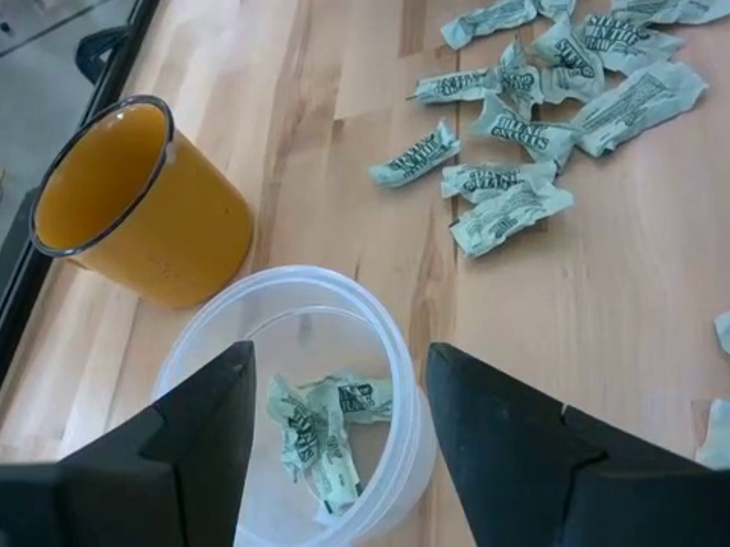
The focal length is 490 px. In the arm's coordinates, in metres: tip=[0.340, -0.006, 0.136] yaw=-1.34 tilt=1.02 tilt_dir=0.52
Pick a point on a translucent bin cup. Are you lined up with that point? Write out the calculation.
Translucent bin cup: at (304, 303)
Spot straight below the gripper: (403, 427)
Error right in the picture ≈ -0.036 m
Error up in the picture ≈ 0.059 m
Picture right, in the arm's axes = (cos(yaw), sin(yaw)) = (cos(-1.34), sin(-1.34)) = (0.229, -0.973)
Picture up, in the arm's axes = (-sin(yaw), cos(yaw)) = (0.973, 0.229)
Move = error right * picture right + error up * picture up = -0.036 * (0.229, -0.973) + 0.059 * (0.973, 0.229) = (0.049, 0.049) m
Goal = tip + move = (0.340, -0.006) + (0.049, 0.049) = (0.389, 0.043) m
Distance to move = sqrt(0.049^2 + 0.049^2) = 0.069 m
Lined up (within 0.02 m)? 0.069 >= 0.02, so no
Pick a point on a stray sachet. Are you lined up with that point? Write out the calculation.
Stray sachet: at (660, 91)
Spot straight below the gripper: (403, 427)
Error right in the picture ≈ 0.132 m
Error up in the picture ≈ 0.161 m
Picture right, in the arm's axes = (cos(yaw), sin(yaw)) = (cos(-1.34), sin(-1.34)) = (0.229, -0.973)
Picture up, in the arm's axes = (-sin(yaw), cos(yaw)) = (0.973, 0.229)
Move = error right * picture right + error up * picture up = 0.132 * (0.229, -0.973) + 0.161 * (0.973, 0.229) = (0.187, -0.092) m
Goal = tip + move = (0.340, -0.006) + (0.187, -0.092) = (0.527, -0.098) m
Distance to move = sqrt(0.187^2 + (-0.092)^2) = 0.208 m
Lined up (within 0.02 m)? 0.208 >= 0.02, so no
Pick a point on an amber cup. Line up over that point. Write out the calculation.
Amber cup: at (143, 215)
Spot straight below the gripper: (403, 427)
Error right in the picture ≈ -0.120 m
Error up in the picture ≈ 0.127 m
Picture right, in the arm's axes = (cos(yaw), sin(yaw)) = (cos(-1.34), sin(-1.34)) = (0.229, -0.973)
Picture up, in the arm's axes = (-sin(yaw), cos(yaw)) = (0.973, 0.229)
Move = error right * picture right + error up * picture up = -0.120 * (0.229, -0.973) + 0.127 * (0.973, 0.229) = (0.096, 0.146) m
Goal = tip + move = (0.340, -0.006) + (0.096, 0.146) = (0.436, 0.140) m
Distance to move = sqrt(0.096^2 + 0.146^2) = 0.175 m
Already lined up (within 0.02 m)? 0.175 >= 0.02, so no
